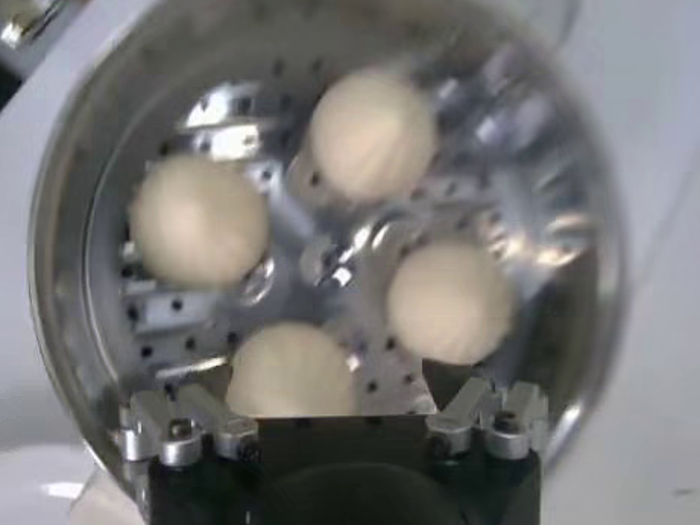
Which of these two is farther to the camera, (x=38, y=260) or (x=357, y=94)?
(x=357, y=94)

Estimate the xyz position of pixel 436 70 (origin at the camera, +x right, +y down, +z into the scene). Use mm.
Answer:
(50, -113, 299)

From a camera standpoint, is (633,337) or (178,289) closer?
(178,289)

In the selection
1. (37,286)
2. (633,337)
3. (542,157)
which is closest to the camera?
(37,286)

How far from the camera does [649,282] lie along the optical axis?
0.559 meters

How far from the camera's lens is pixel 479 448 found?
0.508 feet

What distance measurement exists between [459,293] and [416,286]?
0.024 m

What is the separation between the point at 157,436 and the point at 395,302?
17.6 centimetres

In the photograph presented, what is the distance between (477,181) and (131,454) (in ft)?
0.832

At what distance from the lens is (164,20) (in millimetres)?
224

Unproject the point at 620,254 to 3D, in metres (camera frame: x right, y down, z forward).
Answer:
(0.145, -0.004, 0.278)

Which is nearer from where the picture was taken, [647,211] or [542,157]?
[542,157]

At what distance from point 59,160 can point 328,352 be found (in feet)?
0.553

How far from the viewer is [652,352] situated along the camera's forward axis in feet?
1.644

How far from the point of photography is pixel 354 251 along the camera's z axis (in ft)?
1.026

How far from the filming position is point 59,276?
0.220 metres

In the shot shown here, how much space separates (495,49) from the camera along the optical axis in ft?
0.904

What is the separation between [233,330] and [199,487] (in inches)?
6.52

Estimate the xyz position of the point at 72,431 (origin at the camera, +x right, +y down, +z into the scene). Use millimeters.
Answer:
(-229, 139, 394)

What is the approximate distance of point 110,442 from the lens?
0.233m

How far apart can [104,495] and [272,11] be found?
25.1 cm

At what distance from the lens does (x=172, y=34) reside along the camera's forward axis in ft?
0.768

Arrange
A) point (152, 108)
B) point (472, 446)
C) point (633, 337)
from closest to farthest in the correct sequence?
point (472, 446)
point (152, 108)
point (633, 337)
